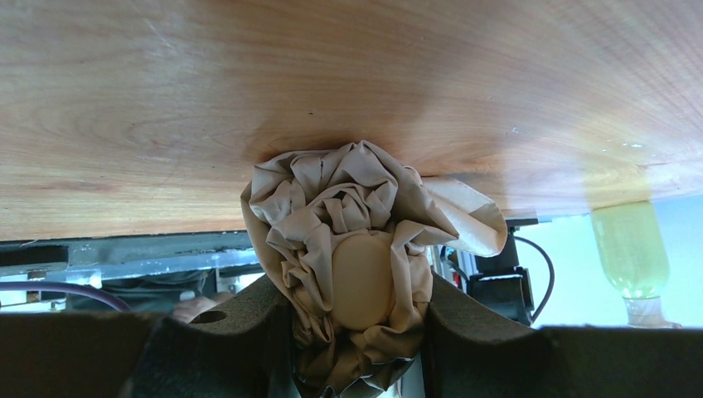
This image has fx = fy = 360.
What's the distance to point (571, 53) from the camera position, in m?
0.063 m
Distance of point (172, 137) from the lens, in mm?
77 mm
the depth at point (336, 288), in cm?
8.9 cm
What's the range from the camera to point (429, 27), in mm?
50 mm
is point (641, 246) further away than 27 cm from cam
yes
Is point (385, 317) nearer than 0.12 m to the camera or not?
yes
